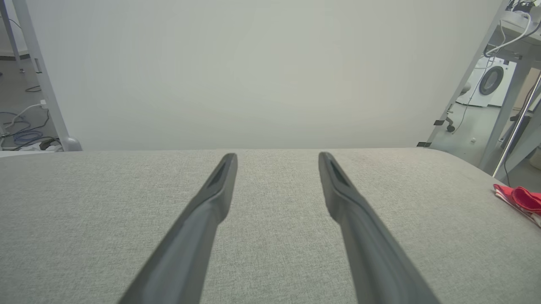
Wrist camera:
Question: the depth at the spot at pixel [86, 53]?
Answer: It's about 0.465 metres away.

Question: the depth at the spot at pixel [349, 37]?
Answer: It's about 0.536 metres away.

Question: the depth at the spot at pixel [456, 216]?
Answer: It's about 0.314 metres away.

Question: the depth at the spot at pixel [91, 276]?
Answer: It's about 0.176 metres away.

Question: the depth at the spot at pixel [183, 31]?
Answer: It's about 0.474 metres away.

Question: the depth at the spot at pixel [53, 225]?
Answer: It's about 0.211 metres away.

